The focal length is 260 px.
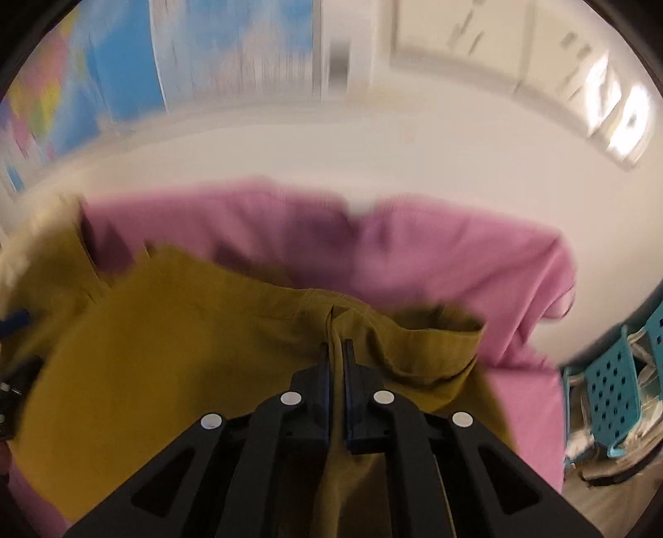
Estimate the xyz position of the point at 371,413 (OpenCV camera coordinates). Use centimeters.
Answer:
(1.2, 4.2, 7.3)

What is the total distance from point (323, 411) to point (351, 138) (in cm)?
16.9

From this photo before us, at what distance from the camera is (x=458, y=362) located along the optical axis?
0.127 m

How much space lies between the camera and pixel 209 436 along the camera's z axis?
0.186ft

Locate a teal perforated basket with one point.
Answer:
(608,384)

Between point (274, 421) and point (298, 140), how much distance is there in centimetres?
17.9

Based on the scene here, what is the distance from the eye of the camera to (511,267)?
17.4 centimetres

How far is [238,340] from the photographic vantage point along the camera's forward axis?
0.133 metres

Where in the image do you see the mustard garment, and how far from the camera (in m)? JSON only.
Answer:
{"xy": [186, 352], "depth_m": 0.124}

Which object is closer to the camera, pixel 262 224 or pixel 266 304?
pixel 266 304

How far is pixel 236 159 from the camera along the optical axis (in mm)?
185

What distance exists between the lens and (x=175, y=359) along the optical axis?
0.121 meters

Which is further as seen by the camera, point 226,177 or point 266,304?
point 226,177

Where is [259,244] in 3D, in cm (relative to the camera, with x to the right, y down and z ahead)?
(-6.1, -3.1, 20.4)

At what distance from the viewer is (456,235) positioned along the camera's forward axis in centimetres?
18.3

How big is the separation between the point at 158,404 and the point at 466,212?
0.243m

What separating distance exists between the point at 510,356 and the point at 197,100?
0.330 meters

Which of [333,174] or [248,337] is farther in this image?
[333,174]

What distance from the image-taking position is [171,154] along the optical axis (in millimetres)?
181
